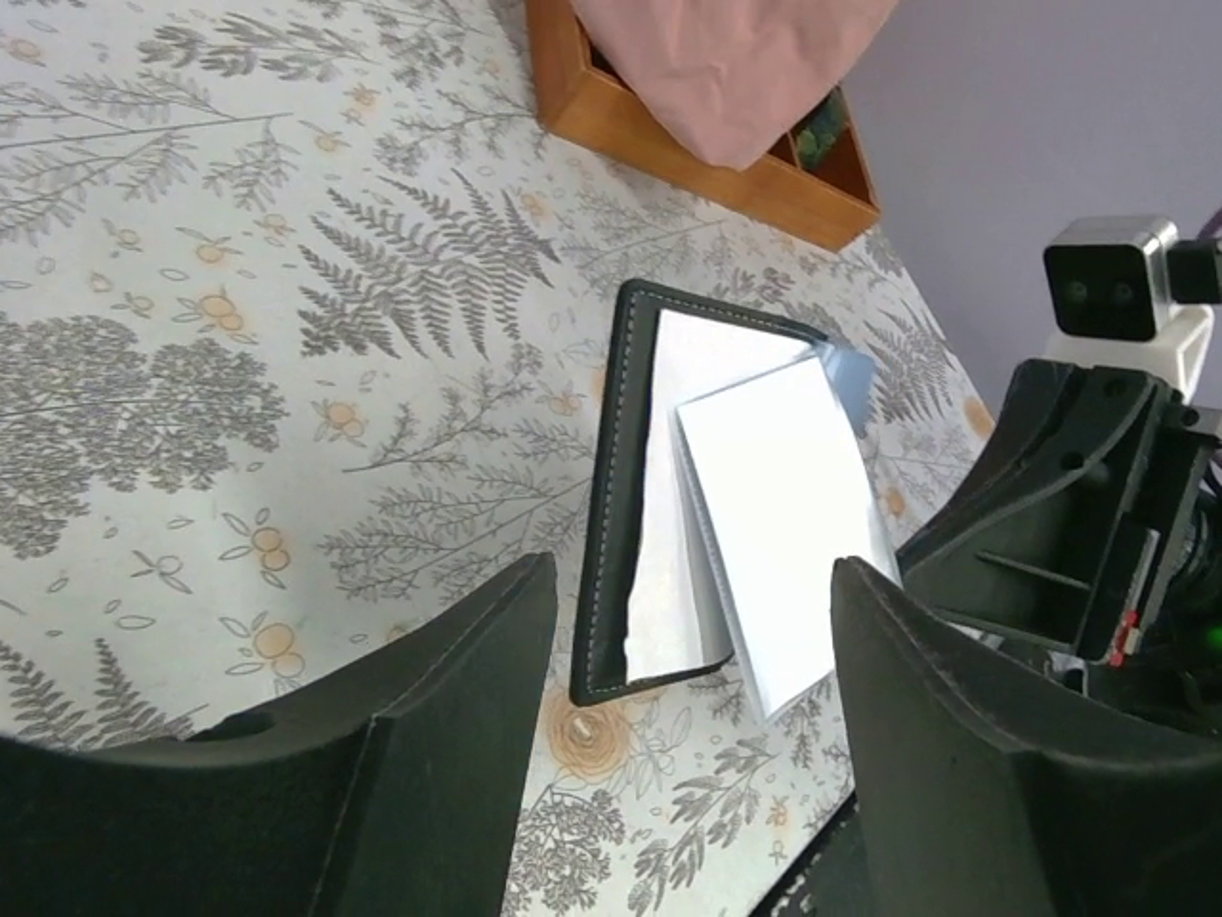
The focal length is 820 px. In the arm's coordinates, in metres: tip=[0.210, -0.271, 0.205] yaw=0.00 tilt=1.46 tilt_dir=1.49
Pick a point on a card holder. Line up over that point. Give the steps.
Card holder: pixel (598, 673)
Where the gripper would land: (344, 761)
Gap right in the image ≈ 0.016 m
Gap up in the image ≈ -0.001 m
Image right, in the arm's axes = (cos(yaw), sin(yaw)) = (cos(0.00), sin(0.00)) = (1.000, 0.000)
Image up, in the arm's axes = (-sin(yaw), cos(yaw)) = (0.000, 1.000)
Move = gap right · image right + gap up · image up = 0.016 · (1.000, 0.000) + (-0.001) · (0.000, 1.000) = (0.016, -0.001) m
Target = tip + move = (0.210, -0.271) + (0.016, -0.001) = (0.226, -0.272) m
Distance to move = √(0.016² + (-0.001)²) = 0.016 m
Lined up to begin with (within 0.02 m)? 0.016 < 0.02, so yes
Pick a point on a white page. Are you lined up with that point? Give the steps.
White page: pixel (772, 449)
Where the gripper would land: (344, 761)
Gap right in the image ≈ 0.043 m
Gap up in the image ≈ 0.057 m
Image right, in the arm's axes = (cos(yaw), sin(yaw)) = (cos(0.00), sin(0.00)) = (1.000, 0.000)
Image up, in the arm's axes = (-sin(yaw), cos(yaw)) = (0.000, 1.000)
Move = gap right · image right + gap up · image up = 0.043 · (1.000, 0.000) + 0.057 · (0.000, 1.000) = (0.043, 0.057) m
Target = tip + move = (0.210, -0.271) + (0.043, 0.057) = (0.253, -0.214) m
Distance to move = √(0.043² + 0.057²) = 0.071 m
Lined up (within 0.02 m)? 0.071 ≥ 0.02, so no
